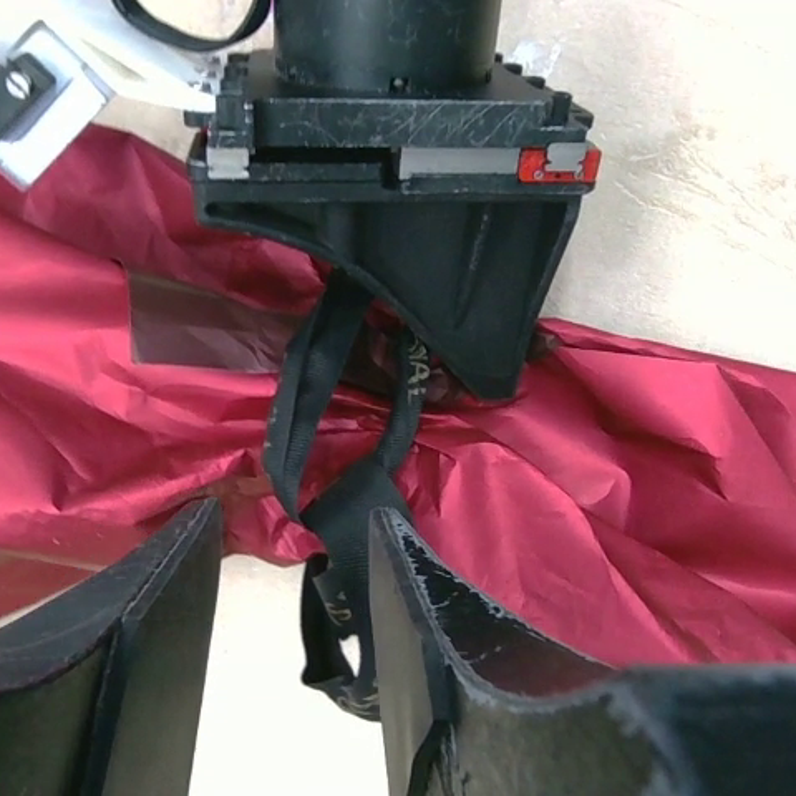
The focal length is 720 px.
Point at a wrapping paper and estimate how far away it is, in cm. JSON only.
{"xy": [10, 397], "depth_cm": 19.9}
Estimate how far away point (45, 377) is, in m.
0.208
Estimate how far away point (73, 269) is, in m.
0.216
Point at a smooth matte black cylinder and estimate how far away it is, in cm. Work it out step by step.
Pixel: (357, 45)
Edge pixels: (276, 46), (495, 46)
Apparent size = 495 - 276 = 219 px
Physical size: about 5.2 cm
Distance = focal length * physical size / apparent size = 720 * 5.2 / 219 = 17.1 cm
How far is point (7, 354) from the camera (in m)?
0.207
